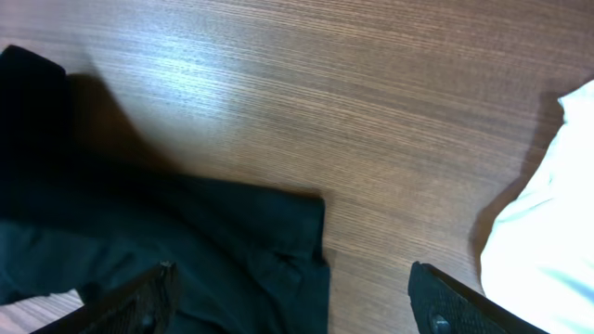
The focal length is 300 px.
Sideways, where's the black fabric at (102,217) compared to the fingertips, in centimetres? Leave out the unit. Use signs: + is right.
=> -19.7
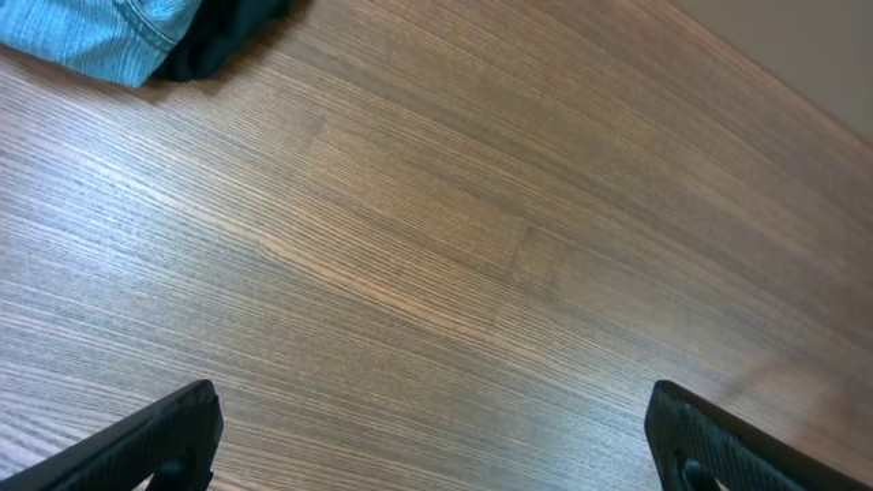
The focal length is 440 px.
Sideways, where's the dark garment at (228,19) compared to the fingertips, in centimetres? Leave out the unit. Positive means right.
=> -12.5
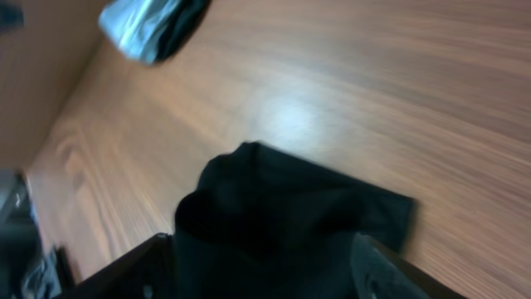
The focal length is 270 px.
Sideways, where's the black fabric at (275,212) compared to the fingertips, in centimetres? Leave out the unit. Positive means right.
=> +1.2
